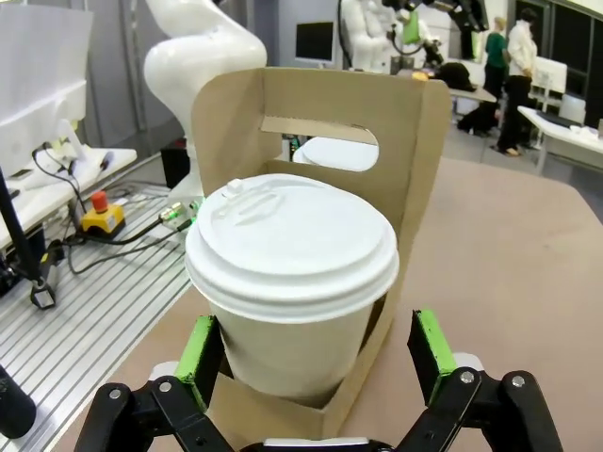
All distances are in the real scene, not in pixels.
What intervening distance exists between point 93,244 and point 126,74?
325.5cm

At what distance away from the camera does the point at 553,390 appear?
226 millimetres

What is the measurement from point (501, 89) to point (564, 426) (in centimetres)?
438.2

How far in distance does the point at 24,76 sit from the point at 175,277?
59.0cm

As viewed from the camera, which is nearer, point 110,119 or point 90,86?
point 90,86

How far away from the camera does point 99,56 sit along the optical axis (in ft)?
8.929

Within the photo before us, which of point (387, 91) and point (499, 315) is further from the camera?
point (499, 315)

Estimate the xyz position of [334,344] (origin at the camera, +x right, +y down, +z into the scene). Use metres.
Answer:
(0.012, 0.041, 0.122)

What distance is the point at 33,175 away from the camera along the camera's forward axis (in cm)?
82.5

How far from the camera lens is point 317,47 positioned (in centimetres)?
260.6

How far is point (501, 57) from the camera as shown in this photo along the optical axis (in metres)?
3.249

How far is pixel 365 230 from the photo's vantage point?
0.118 meters

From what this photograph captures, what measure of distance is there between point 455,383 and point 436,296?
277mm

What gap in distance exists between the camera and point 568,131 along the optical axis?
1.155 meters

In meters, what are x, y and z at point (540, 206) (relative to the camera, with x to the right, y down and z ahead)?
(0.431, -0.047, 0.517)

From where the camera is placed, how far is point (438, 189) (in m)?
0.572

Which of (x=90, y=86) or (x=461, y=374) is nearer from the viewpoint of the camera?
(x=461, y=374)

